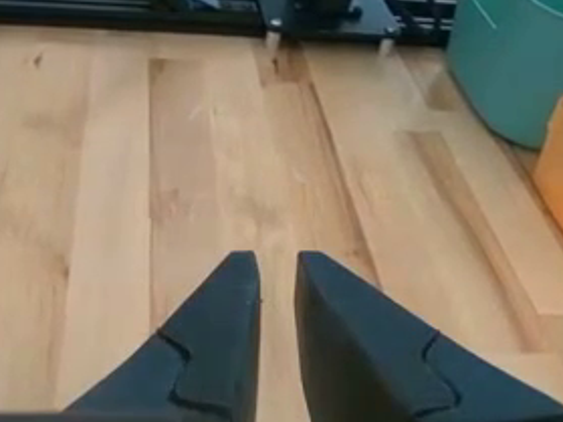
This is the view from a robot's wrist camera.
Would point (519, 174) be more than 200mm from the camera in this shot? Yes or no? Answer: yes
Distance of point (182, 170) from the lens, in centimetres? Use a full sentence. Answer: Along the camera's viewing axis, point (182, 170) is 44.7cm out.
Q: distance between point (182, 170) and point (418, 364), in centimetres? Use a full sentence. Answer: A string stretched from point (182, 170) to point (418, 364) would measure 38.9cm.
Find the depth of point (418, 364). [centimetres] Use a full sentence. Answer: From the lens, point (418, 364) is about 7.0cm away.
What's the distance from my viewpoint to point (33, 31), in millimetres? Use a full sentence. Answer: Point (33, 31) has a depth from the camera of 539mm.
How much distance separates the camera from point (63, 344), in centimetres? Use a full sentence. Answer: Point (63, 344) lies at roughly 33.7cm from the camera.
